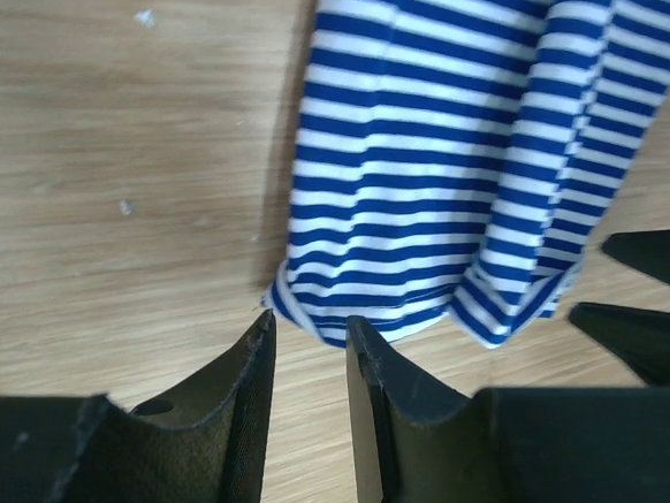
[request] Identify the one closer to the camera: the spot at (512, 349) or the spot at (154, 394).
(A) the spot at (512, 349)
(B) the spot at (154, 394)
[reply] (B)
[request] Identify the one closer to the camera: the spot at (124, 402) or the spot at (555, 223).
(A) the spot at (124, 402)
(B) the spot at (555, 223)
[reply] (A)
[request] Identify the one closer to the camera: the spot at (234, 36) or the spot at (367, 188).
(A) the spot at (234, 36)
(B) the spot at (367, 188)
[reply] (A)
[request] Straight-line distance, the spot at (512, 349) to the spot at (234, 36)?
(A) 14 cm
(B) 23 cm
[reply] (B)
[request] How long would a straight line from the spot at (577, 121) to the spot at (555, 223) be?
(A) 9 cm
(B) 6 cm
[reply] (B)
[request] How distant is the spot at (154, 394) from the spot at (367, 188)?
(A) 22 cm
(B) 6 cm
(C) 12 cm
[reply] (C)
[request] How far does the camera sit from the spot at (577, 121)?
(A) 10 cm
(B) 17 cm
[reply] (B)
